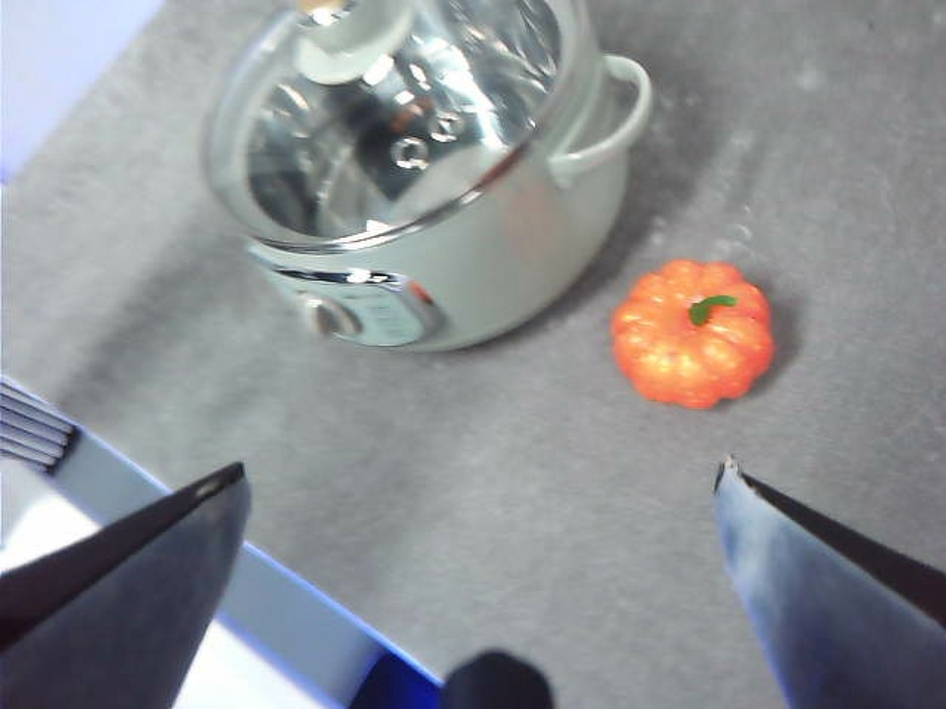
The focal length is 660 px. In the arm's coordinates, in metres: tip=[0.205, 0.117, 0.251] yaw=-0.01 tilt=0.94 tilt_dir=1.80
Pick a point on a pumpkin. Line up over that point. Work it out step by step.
Pumpkin: at (691, 330)
Going straight down, the gripper lands at: (627, 641)
Offset right in the image ≈ 0.053 m
Offset up in the image ≈ 0.139 m
Image right, in the arm's axes = (cos(yaw), sin(yaw)) = (cos(-0.01), sin(-0.01)) = (1.000, -0.010)
Image up, in the arm's axes = (-sin(yaw), cos(yaw)) = (0.010, 1.000)
Move = offset right × image right + offset up × image up = 0.053 × (1.000, -0.010) + 0.139 × (0.010, 1.000) = (0.054, 0.138) m
Target = tip + move = (0.205, 0.117) + (0.054, 0.138) = (0.259, 0.255) m
Length of the move = √(0.054² + 0.138²) = 0.148 m
Lined up before moving (within 0.02 m)? 0.148 ≥ 0.02, so no
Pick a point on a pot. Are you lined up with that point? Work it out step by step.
Pot: at (458, 251)
Going straight down, the gripper lands at: (627, 641)
Offset right in the image ≈ -0.055 m
Offset up in the image ≈ 0.170 m
Image right, in the arm's axes = (cos(yaw), sin(yaw)) = (cos(-0.01), sin(-0.01)) = (1.000, -0.010)
Image up, in the arm's axes = (-sin(yaw), cos(yaw)) = (0.010, 1.000)
Move = offset right × image right + offset up × image up = -0.055 × (1.000, -0.010) + 0.170 × (0.010, 1.000) = (-0.053, 0.171) m
Target = tip + move = (0.205, 0.117) + (-0.053, 0.171) = (0.152, 0.288) m
Length of the move = √((-0.053)² + 0.171²) = 0.179 m
Lined up (within 0.02 m)? 0.179 ≥ 0.02, so no
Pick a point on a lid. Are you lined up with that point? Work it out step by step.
Lid: at (392, 110)
Going straight down, the gripper lands at: (627, 641)
Offset right in the image ≈ -0.126 m
Offset up in the image ≈ 0.351 m
Image right, in the arm's axes = (cos(yaw), sin(yaw)) = (cos(-0.01), sin(-0.01)) = (1.000, -0.010)
Image up, in the arm's axes = (-sin(yaw), cos(yaw)) = (0.010, 1.000)
Move = offset right × image right + offset up × image up = -0.126 × (1.000, -0.010) + 0.351 × (0.010, 1.000) = (-0.122, 0.352) m
Target = tip + move = (0.205, 0.117) + (-0.122, 0.352) = (0.083, 0.469) m
Length of the move = √((-0.122)² + 0.352²) = 0.373 m
Lined up (within 0.02 m)? 0.373 ≥ 0.02, so no
